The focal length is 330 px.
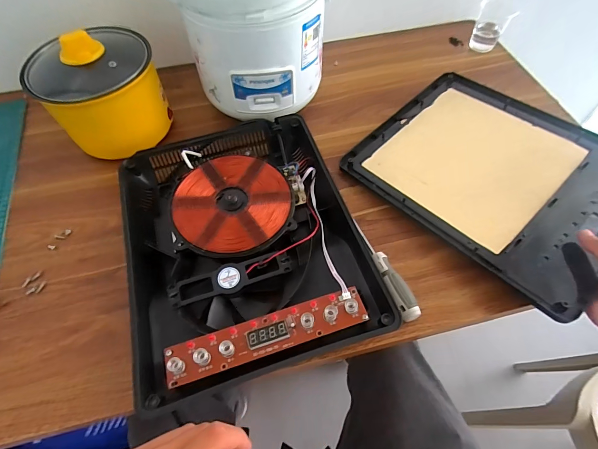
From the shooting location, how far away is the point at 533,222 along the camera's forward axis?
42.2 centimetres

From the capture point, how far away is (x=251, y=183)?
1.480 ft

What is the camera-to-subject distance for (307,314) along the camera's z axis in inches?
13.48

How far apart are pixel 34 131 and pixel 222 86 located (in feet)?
1.155

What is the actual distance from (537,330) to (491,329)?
0.122 metres

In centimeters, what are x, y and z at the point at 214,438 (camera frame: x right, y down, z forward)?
(-5.9, 14.8, 23.1)

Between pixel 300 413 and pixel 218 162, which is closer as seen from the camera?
pixel 218 162

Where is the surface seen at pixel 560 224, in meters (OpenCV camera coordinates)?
(0.329, 0.000, 0.419)

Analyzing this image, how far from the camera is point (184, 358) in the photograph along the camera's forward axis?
0.335 metres

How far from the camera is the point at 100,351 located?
387 millimetres

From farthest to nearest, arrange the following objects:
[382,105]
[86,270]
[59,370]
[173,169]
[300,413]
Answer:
[300,413] > [382,105] > [173,169] > [86,270] > [59,370]

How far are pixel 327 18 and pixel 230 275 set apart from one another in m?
0.711

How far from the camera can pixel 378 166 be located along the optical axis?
1.668 ft

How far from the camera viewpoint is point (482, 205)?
44.0 cm

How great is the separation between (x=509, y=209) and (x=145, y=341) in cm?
46.6

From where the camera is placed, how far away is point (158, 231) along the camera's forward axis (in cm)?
45.2

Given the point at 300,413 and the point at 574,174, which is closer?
the point at 574,174

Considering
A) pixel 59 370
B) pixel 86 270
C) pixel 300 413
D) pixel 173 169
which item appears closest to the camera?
pixel 59 370

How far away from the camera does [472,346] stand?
106.2 centimetres

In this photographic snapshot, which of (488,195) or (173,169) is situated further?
(173,169)

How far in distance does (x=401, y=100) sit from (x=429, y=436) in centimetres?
53.3

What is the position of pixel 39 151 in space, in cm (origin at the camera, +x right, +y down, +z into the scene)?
(-42.6, -11.9, 54.8)

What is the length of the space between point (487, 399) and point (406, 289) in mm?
899
